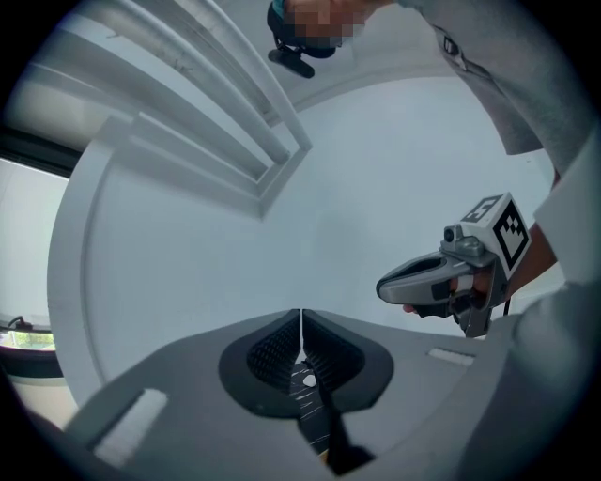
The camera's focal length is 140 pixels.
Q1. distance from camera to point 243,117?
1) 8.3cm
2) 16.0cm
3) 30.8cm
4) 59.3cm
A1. 4

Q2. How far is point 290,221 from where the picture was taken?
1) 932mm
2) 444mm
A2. 1

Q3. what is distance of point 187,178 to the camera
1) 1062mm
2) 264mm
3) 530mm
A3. 3

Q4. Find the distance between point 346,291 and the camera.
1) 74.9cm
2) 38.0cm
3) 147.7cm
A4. 1

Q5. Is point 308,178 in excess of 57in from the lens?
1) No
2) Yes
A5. 1

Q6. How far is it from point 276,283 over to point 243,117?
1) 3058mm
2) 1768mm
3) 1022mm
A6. 3

